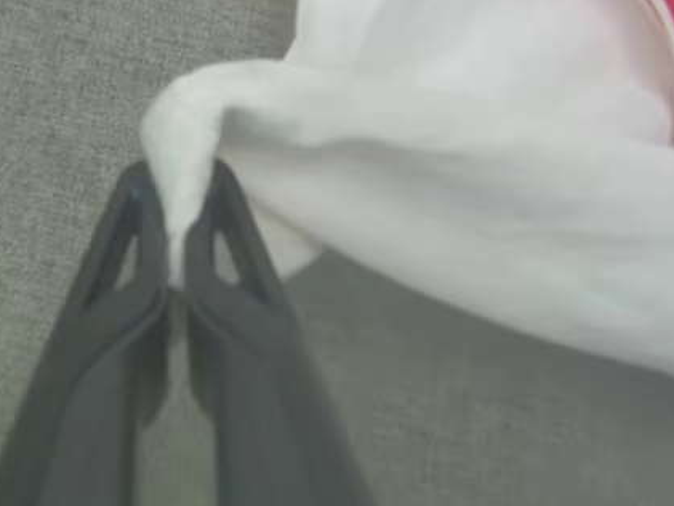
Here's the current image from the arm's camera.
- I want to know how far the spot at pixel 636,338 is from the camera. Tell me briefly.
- The spot at pixel 636,338 sits about 147 mm away.
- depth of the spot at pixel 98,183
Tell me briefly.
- Roughly 154 mm from the viewpoint.
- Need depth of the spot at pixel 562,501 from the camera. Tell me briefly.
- That's 171 mm.
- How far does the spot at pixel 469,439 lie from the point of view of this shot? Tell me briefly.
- Around 168 mm.
